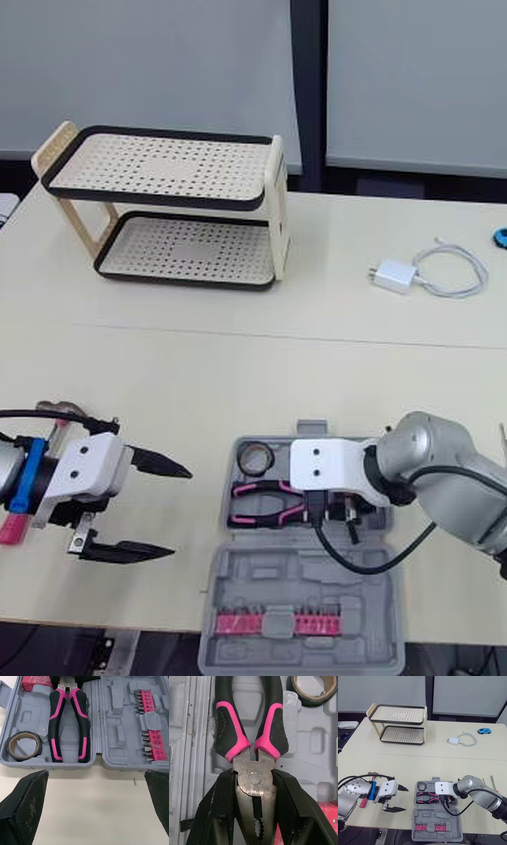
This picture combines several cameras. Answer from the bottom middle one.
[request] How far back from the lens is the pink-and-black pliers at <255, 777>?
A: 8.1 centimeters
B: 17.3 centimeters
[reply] A
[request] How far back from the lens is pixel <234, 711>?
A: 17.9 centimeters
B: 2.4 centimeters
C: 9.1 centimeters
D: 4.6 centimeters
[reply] C
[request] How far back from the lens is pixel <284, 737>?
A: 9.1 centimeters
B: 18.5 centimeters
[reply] A
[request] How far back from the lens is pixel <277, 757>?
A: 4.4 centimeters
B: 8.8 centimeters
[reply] B
